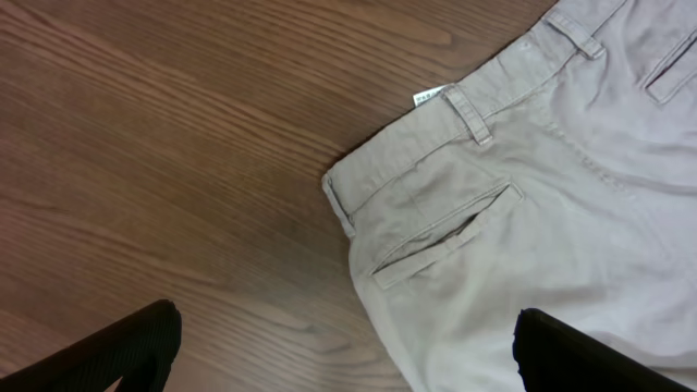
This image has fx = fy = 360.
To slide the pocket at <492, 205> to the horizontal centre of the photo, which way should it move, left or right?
left
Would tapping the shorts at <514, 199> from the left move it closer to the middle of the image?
no
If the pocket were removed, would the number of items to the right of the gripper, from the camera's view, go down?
yes
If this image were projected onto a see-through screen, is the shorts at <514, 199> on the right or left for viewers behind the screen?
left
